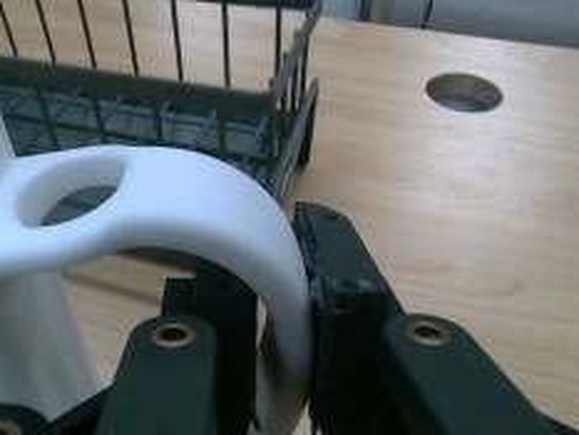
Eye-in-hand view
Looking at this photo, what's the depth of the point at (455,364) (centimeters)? Approximately 6.7 centimeters.
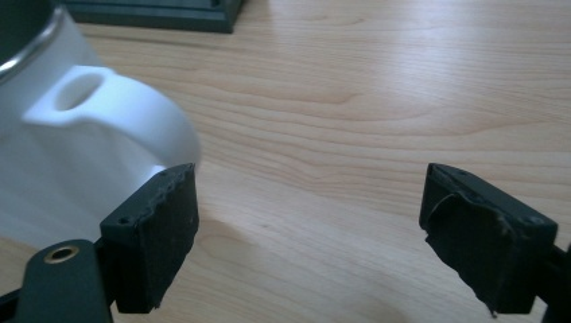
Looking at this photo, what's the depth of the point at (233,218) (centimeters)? Approximately 16.1 centimeters.
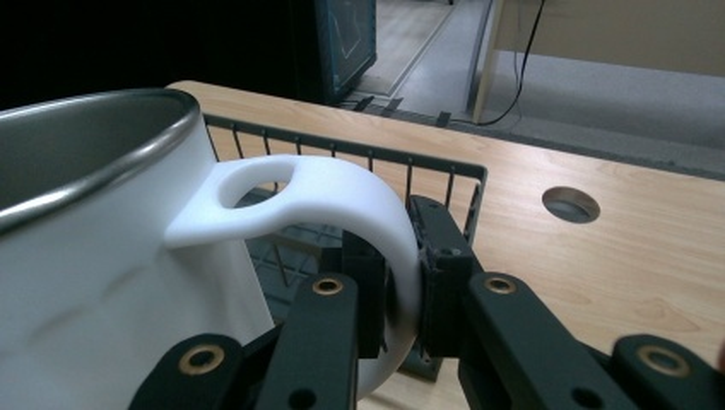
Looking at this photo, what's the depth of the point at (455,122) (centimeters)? Approximately 169.1 centimeters.
